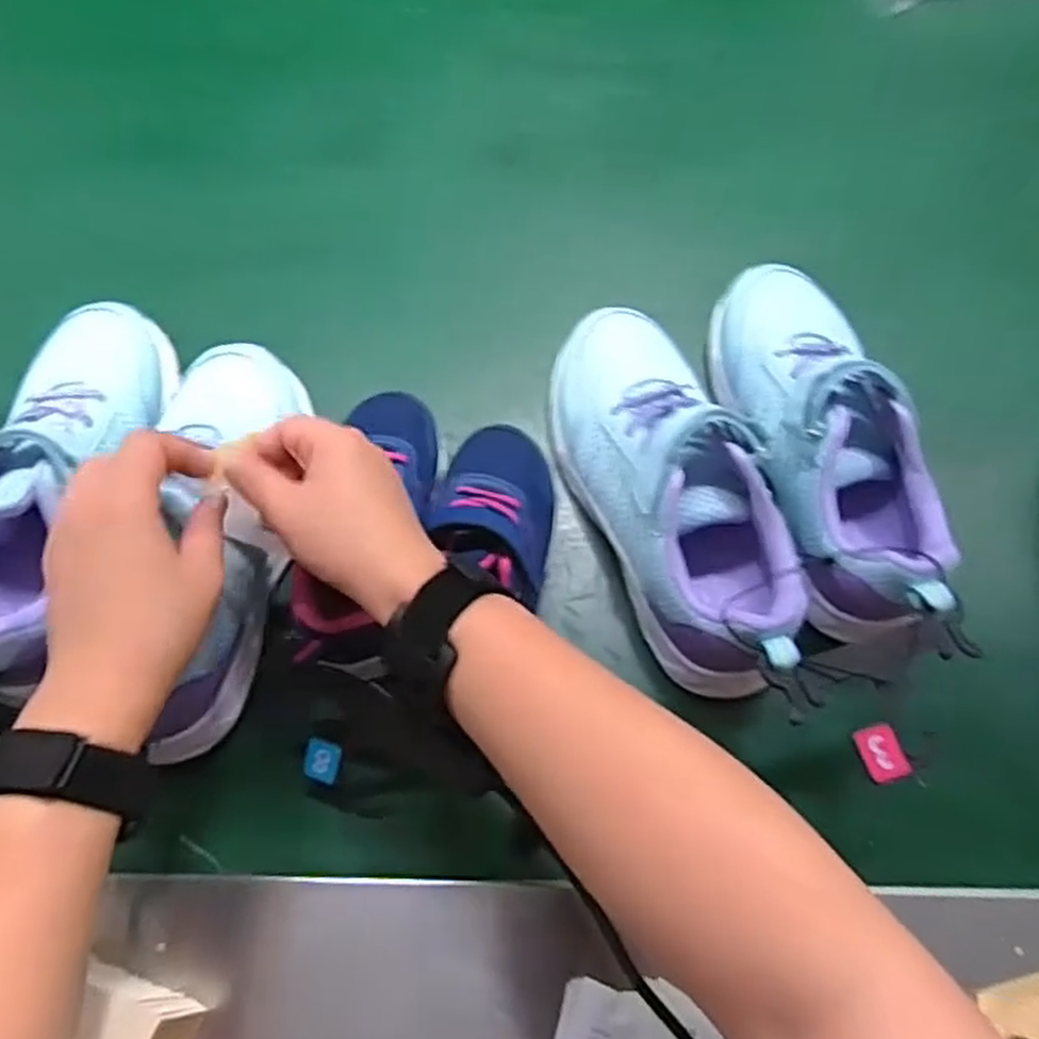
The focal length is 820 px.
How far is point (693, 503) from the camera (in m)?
0.427
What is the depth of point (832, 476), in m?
0.429
